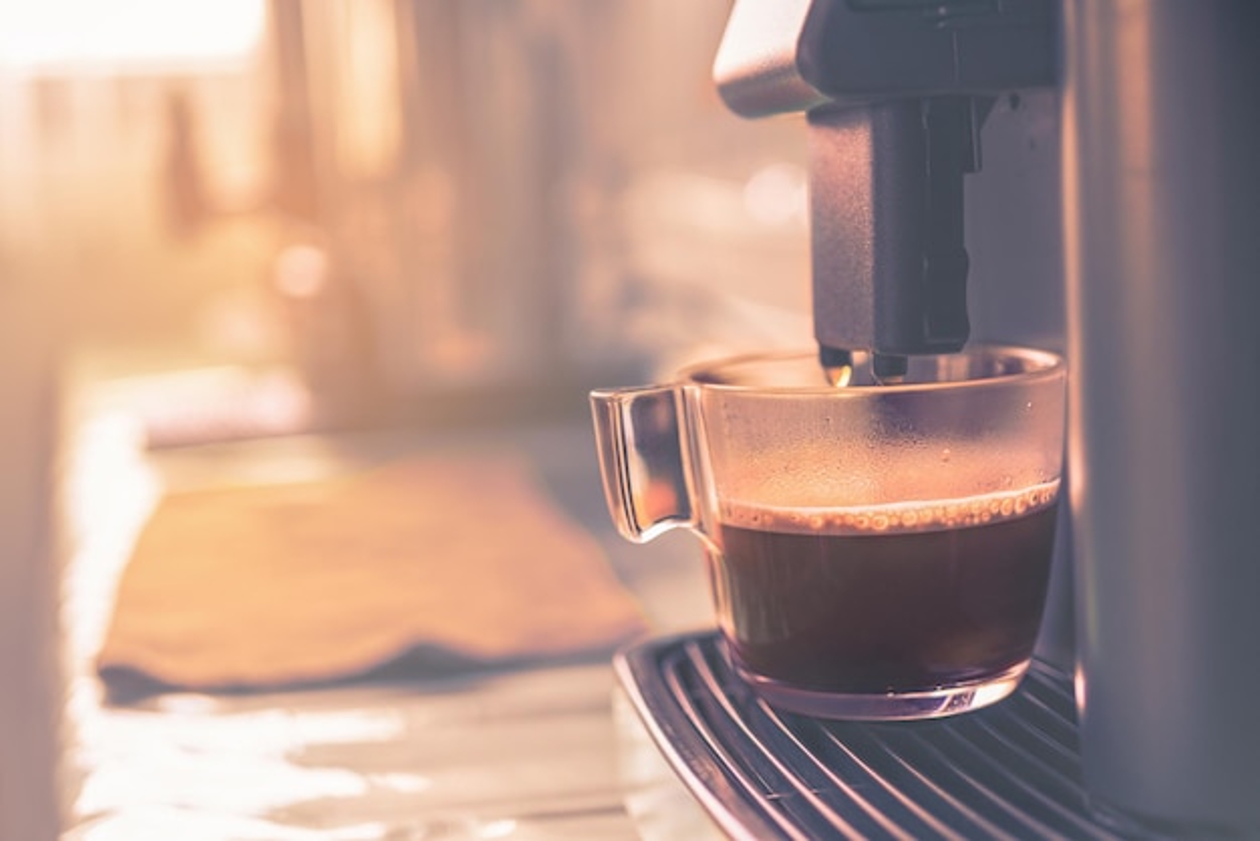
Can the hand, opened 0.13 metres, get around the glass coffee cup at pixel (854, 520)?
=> yep
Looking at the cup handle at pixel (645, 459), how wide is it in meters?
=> ~0.020 metres
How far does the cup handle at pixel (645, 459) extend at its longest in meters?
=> ~0.034 metres
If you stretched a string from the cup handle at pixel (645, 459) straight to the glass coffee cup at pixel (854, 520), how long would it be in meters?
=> ~0.057 metres
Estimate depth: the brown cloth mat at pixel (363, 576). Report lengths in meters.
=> ~0.849 metres
